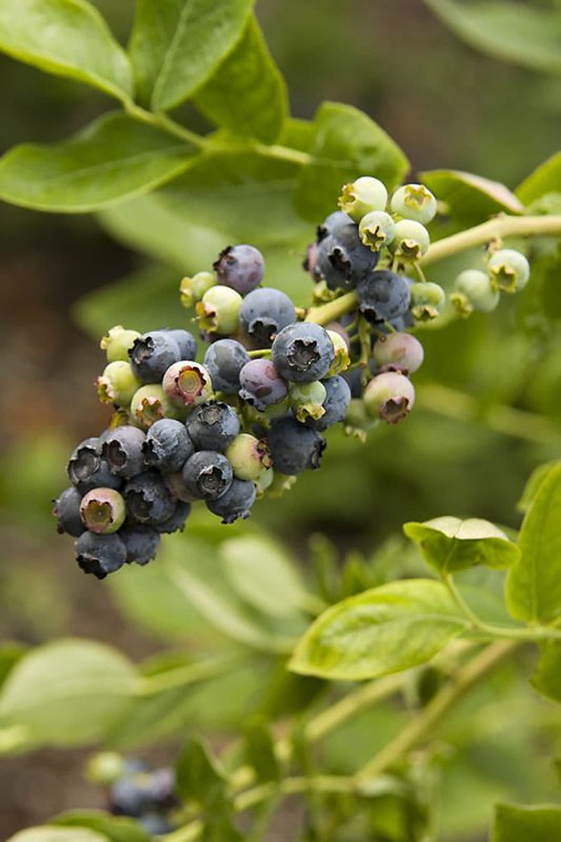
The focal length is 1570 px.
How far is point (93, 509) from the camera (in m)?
0.353
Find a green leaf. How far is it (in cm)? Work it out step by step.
Location: (380, 631)
Opposite edges: (291, 662), (456, 606)
Size in pixels = sqrt((456 - 291)^2 + (662 - 606)^2) = 174 px
Physical size: about 4.5 cm
Distance = focal length * physical size / size in pixels = 1570 * 4.5 / 174 = 40.6 cm
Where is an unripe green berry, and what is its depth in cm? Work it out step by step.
Location: (389, 396)
Opposite edges: (371, 417), (406, 377)
Size in pixels = sqrt((406 - 371)^2 + (417 - 377)^2) = 53 px
Physical size: about 1.3 cm
Distance = focal length * physical size / size in pixels = 1570 * 1.3 / 53 = 38.5 cm
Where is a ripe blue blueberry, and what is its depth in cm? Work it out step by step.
Location: (302, 353)
Opposite edges: (274, 365), (331, 341)
Size in pixels = sqrt((331 - 274)^2 + (365 - 341)^2) = 62 px
Physical size: about 1.4 cm
Distance = focal length * physical size / size in pixels = 1570 * 1.4 / 62 = 35.5 cm
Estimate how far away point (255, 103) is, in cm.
46.4
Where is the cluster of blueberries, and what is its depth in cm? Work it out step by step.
Location: (259, 378)
Opposite edges: (61, 529), (508, 250)
Size in pixels = sqrt((508 - 61)^2 + (529 - 250)^2) = 527 px
Physical size: about 12.2 cm
Distance = focal length * physical size / size in pixels = 1570 * 12.2 / 527 = 36.3 cm
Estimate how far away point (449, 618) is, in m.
0.413
